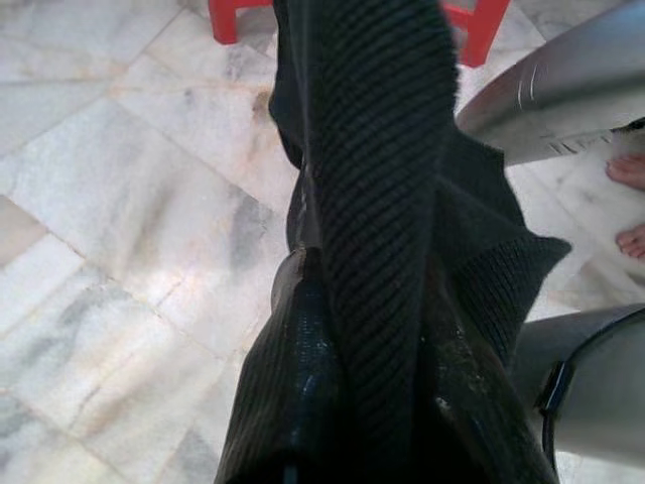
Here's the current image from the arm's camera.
(1) How much greater is the camera distance to the spot at pixel [122, 20] than to the spot at pixel [181, 278] (centimetres)? No need to be exact. Answer in a sentence.
Solution: The spot at pixel [122, 20] is more remote from the camera than the spot at pixel [181, 278] by 16 cm.
(2) Range to the spot at pixel [60, 40] (centimetres)? No need to be exact. Answer in a sentence.
Solution: The z-distance from the camera to the spot at pixel [60, 40] is 100 cm.
(3) How distant is the spot at pixel [569, 281] from the spot at pixel [161, 168] (centimetres)? No need to be exact. Answer in a sentence.
Solution: Measured in 3D, the distance from the spot at pixel [161, 168] to the spot at pixel [569, 281] is 93 cm.
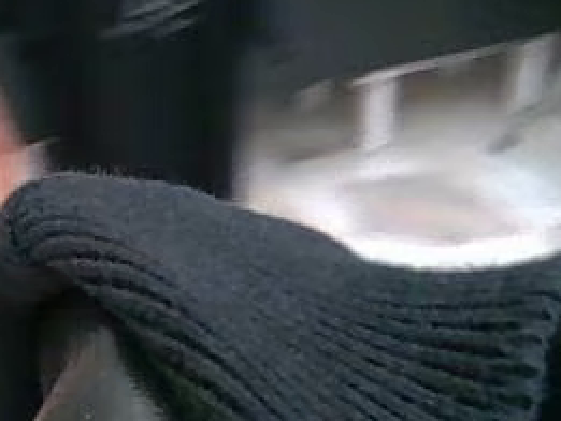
(4) How much greater is the camera distance to the spot at pixel [114, 202] than to the spot at pixel [222, 383] (centimetres)? No need to be exact. Answer in a sentence.
Solution: The spot at pixel [114, 202] is more remote from the camera than the spot at pixel [222, 383] by 2 cm.
(5) Range to the spot at pixel [407, 329] (centimetres)? No need to be exact. Answer in a sentence.
Solution: The z-distance from the camera to the spot at pixel [407, 329] is 7 cm.
(6) How distant is the spot at pixel [407, 329] from the spot at pixel [147, 338] (centimetres)? No need to be exact. Answer in a sentence.
Solution: Measured in 3D, the distance from the spot at pixel [147, 338] to the spot at pixel [407, 329] is 2 cm.
